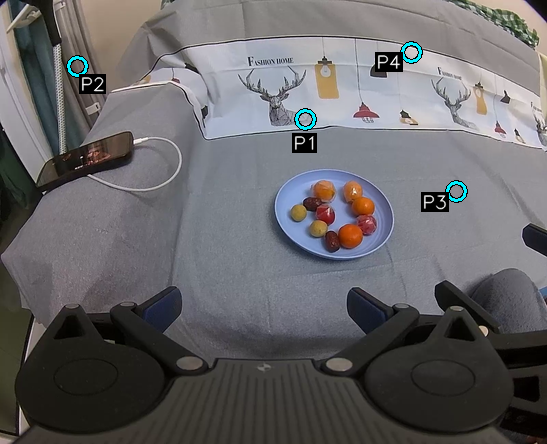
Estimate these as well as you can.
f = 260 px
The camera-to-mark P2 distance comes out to twenty-two inches.
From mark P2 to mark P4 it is forty-three inches.
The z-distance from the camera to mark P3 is seventeen inches.
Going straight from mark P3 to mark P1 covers seventeen inches.
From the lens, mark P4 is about twenty-one inches away.
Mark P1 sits twenty-five inches from the camera.
